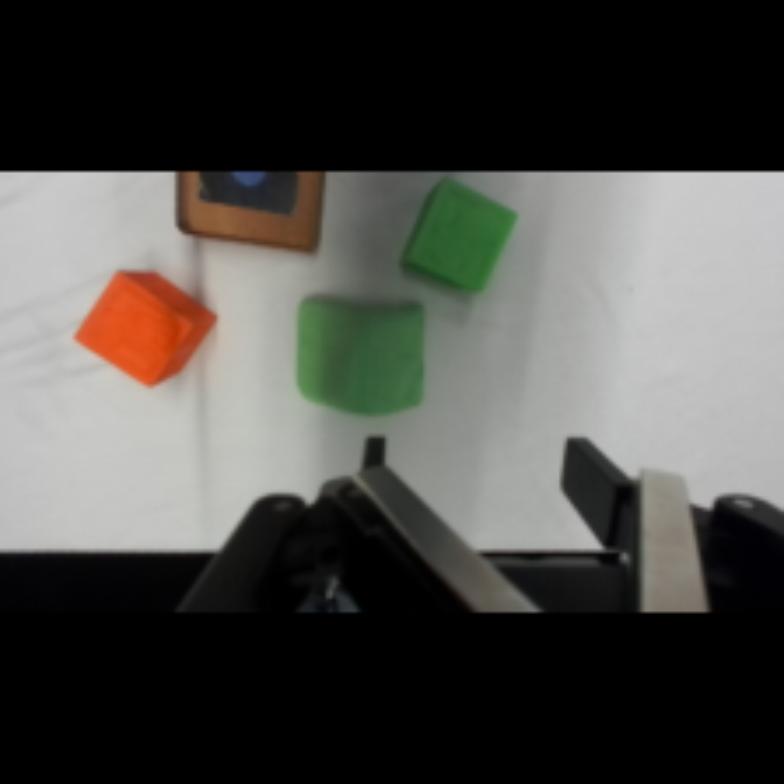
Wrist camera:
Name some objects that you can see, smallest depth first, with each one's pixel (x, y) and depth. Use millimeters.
- orange cube: [141, 323], 274 mm
- green cube: [460, 236], 277 mm
- brown wooden box: [299, 229], 279 mm
- green cloth: [355, 358], 301 mm

